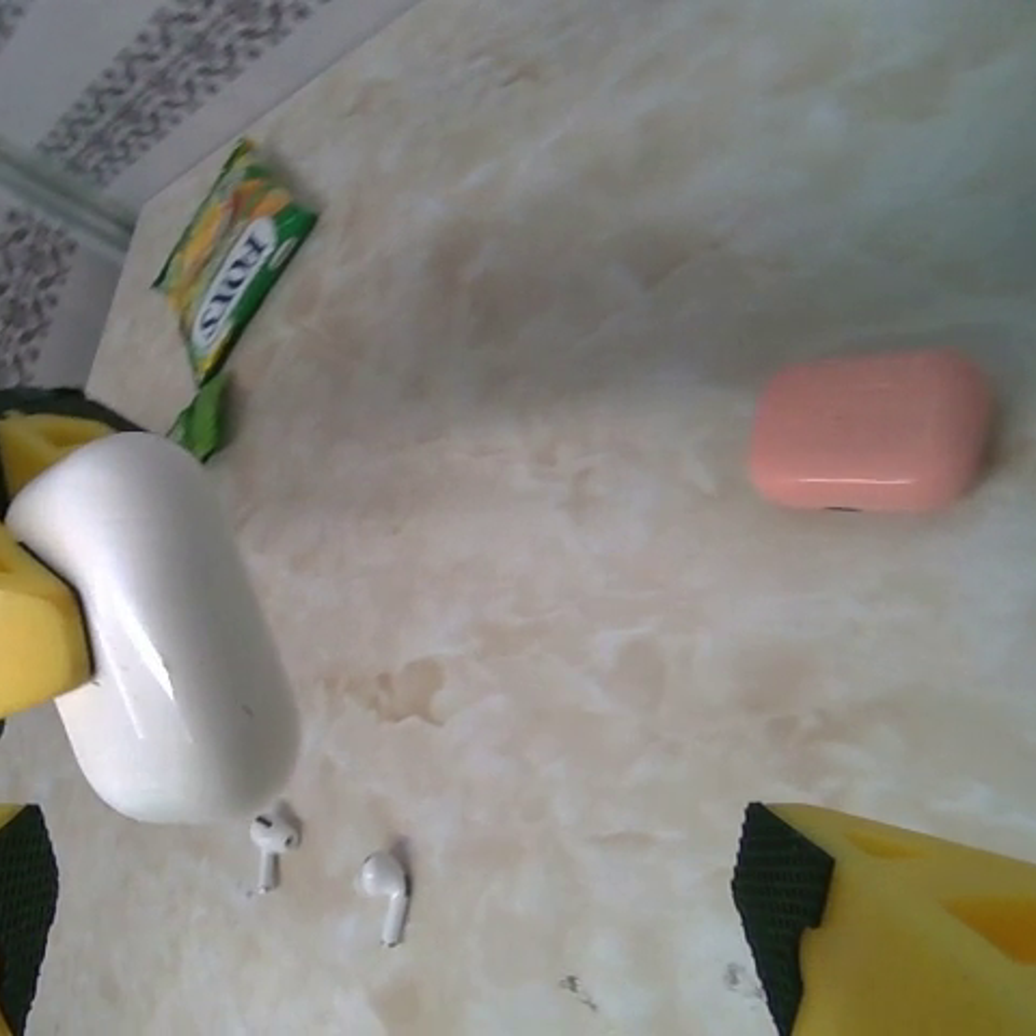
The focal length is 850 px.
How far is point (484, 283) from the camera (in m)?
0.397
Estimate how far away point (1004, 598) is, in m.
0.207
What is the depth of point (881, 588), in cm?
22.9
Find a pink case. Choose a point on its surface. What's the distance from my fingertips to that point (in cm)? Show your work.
Where the fingertips would meet: at (399, 847), depth ~ 9.3 cm
Pink case: at (860, 432), depth ~ 22.5 cm
Ahead = object depth - fingertip depth = 22.5 - 9.3 = 13.2 cm
Right of the fingertips ~ 12.4 cm
Down from the fingertips ~ -6.0 cm
Total distance = sqrt(ahead**2 + right**2 + down**2) = sqrt(13.2**2 + 12.4**2 + (-6.0)**2) = 19.1 cm
